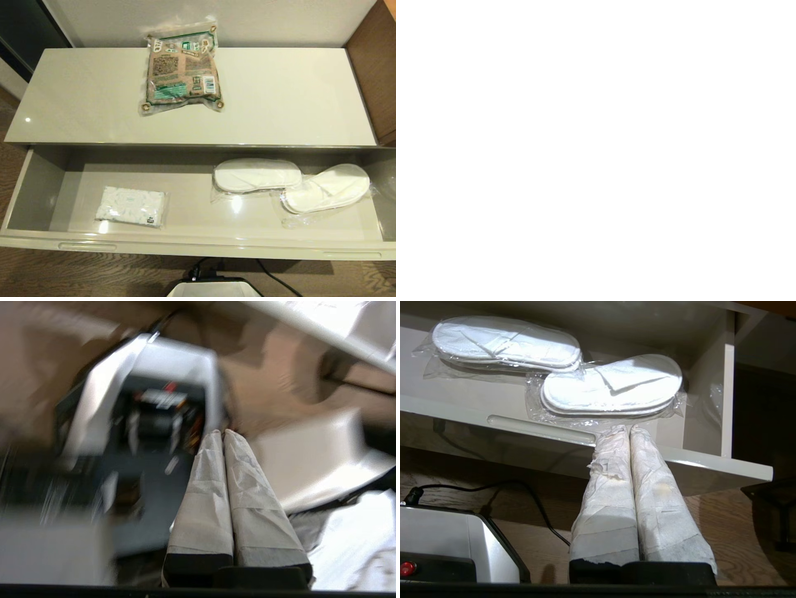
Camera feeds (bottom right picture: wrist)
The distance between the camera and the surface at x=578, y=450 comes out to 331 millimeters.
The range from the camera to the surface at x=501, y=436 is 322 millimeters.
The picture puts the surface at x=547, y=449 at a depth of 346 millimeters.
